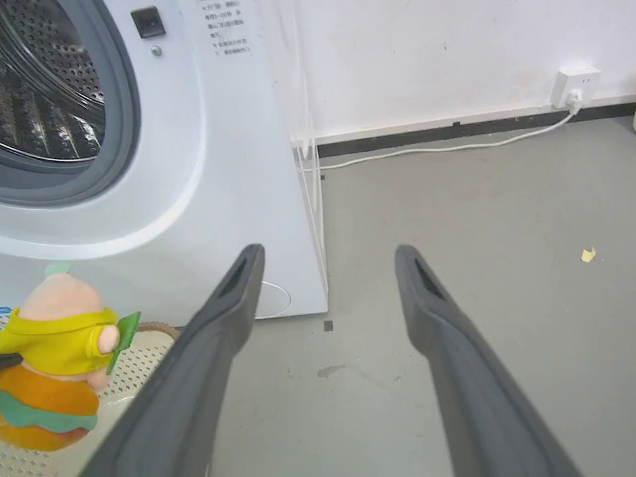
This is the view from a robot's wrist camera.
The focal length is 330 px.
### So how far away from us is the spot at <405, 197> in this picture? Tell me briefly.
It's about 0.779m away.

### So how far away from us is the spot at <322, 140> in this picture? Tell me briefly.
It's about 0.910m away.

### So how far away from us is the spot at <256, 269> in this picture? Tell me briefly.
It's about 0.099m away.

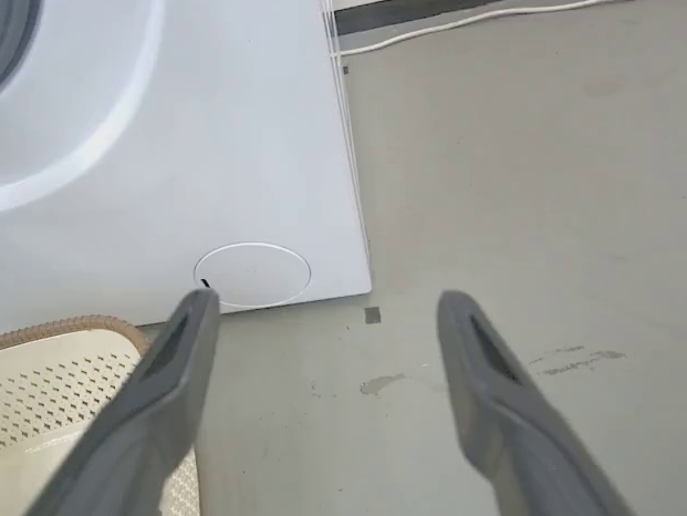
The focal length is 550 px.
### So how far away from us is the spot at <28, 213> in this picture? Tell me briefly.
It's about 0.427m away.

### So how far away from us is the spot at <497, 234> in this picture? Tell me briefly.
It's about 0.629m away.

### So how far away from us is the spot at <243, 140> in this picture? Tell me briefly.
It's about 0.388m away.

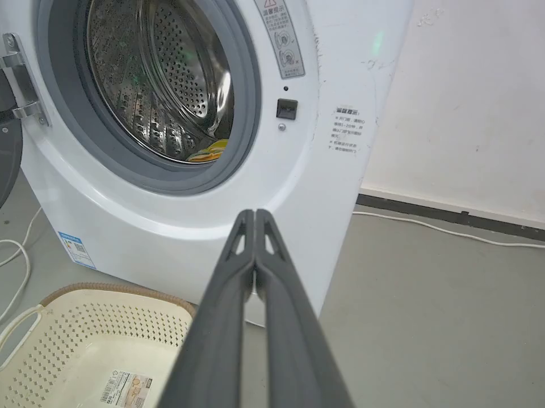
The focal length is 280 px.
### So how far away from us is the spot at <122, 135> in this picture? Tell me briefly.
It's about 0.484m away.

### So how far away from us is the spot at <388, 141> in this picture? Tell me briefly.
It's about 0.818m away.

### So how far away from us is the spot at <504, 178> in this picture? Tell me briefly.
It's about 0.793m away.

